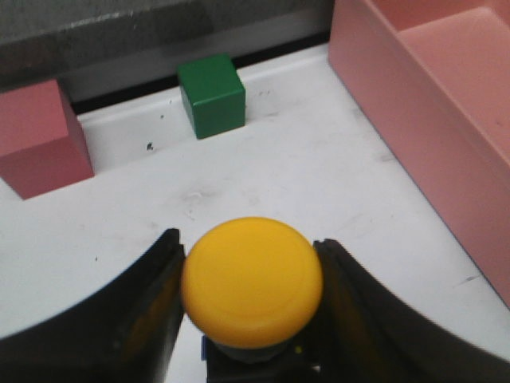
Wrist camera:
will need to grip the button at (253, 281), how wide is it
0.036 m.
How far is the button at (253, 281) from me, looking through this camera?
0.101 m.
